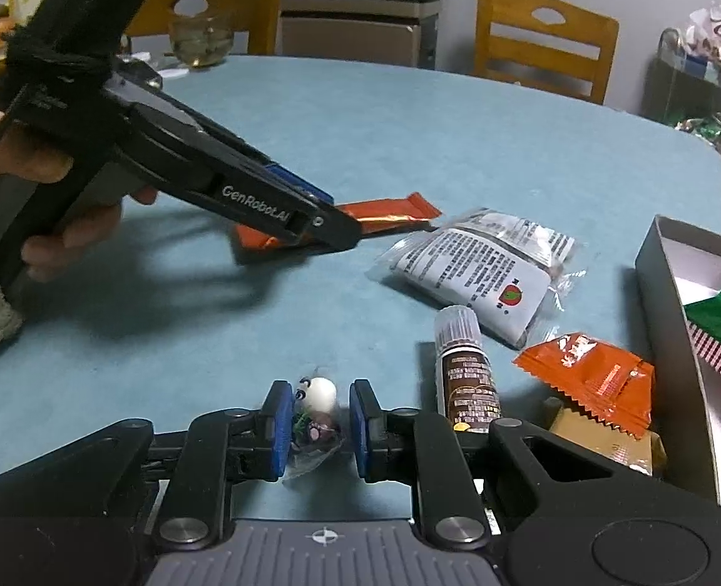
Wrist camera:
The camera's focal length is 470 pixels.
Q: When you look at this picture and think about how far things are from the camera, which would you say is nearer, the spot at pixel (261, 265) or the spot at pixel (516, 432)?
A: The spot at pixel (516, 432).
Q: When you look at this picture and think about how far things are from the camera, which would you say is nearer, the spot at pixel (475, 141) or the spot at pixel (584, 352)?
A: The spot at pixel (584, 352).
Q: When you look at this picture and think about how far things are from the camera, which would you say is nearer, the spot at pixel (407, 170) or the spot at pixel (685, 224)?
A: The spot at pixel (685, 224).
